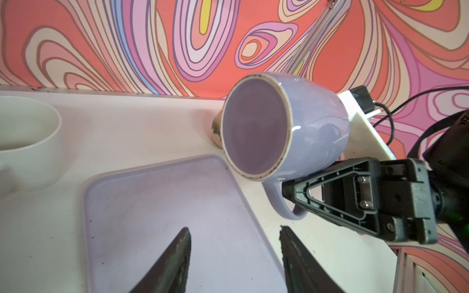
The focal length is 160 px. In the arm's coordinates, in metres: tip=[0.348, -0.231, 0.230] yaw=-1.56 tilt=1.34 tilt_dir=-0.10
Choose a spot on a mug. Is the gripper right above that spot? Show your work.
Mug: at (285, 118)
Going straight down, the gripper lands: below the picture
Offset right in the picture ≈ 0.007 m
Offset up in the picture ≈ 0.046 m
Picture right, in the arm's axes = (cos(yaw), sin(yaw)) = (cos(-1.56), sin(-1.56)) = (0.011, -1.000)
Picture up, in the arm's axes = (-sin(yaw), cos(yaw)) = (1.000, 0.011)
Move = offset right · picture right + offset up · picture up = 0.007 · (0.011, -1.000) + 0.046 · (1.000, 0.011) = (0.046, -0.006) m
Target = tip + move = (0.348, -0.231) + (0.046, -0.006) = (0.394, -0.237) m
Length of the move = √(0.046² + (-0.006)²) = 0.046 m
Lined up (within 0.02 m)? 0.046 ≥ 0.02, so no
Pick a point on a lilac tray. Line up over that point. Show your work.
Lilac tray: at (140, 203)
Going straight down, the gripper lands: below the picture
Offset right in the picture ≈ -0.074 m
Offset up in the picture ≈ 0.113 m
Picture right, in the arm's axes = (cos(yaw), sin(yaw)) = (cos(-1.56), sin(-1.56)) = (0.011, -1.000)
Picture up, in the arm's axes = (-sin(yaw), cos(yaw)) = (1.000, 0.011)
Move = offset right · picture right + offset up · picture up = -0.074 · (0.011, -1.000) + 0.113 · (1.000, 0.011) = (0.112, 0.075) m
Target = tip + move = (0.348, -0.231) + (0.112, 0.075) = (0.460, -0.156) m
Length of the move = √(0.112² + 0.075²) = 0.135 m
Lined up already (within 0.02 m)? 0.135 ≥ 0.02, so no
